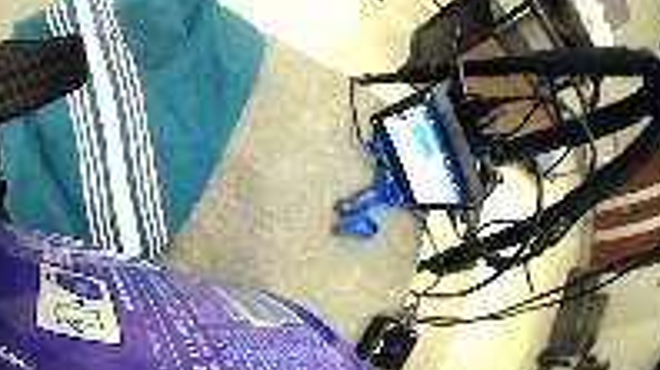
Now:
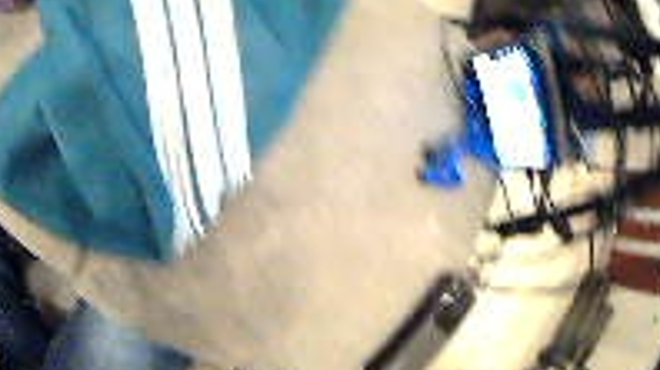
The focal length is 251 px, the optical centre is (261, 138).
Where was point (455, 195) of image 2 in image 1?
[373, 243]
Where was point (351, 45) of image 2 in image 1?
[261, 120]
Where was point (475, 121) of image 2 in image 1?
[387, 172]
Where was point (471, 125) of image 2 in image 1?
[384, 176]
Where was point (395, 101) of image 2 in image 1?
[304, 166]
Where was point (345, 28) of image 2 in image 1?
[254, 105]
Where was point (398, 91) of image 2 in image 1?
[307, 157]
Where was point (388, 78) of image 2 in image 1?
[296, 146]
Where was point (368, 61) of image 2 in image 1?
[277, 133]
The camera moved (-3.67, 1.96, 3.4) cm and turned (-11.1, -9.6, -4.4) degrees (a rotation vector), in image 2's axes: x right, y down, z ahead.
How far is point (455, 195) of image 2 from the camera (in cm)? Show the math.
In image 1: (373, 243)
Lens distortion: too large to triangulate
Depth ≈ 21.7 cm
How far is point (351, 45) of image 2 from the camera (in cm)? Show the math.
In image 1: (261, 120)
Lens distortion: too large to triangulate
Depth ≈ 21.6 cm
